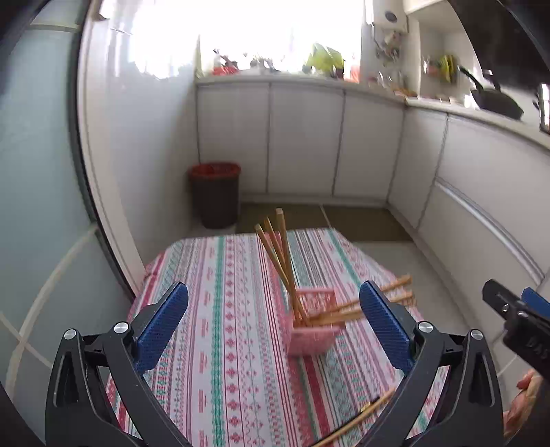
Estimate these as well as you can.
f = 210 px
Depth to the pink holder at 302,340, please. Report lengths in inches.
Around 10.5 inches.
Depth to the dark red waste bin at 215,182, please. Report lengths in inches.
Around 36.2 inches.
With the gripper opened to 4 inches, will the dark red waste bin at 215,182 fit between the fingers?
No.
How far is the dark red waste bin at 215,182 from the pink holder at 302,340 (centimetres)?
Around 80.6 centimetres.
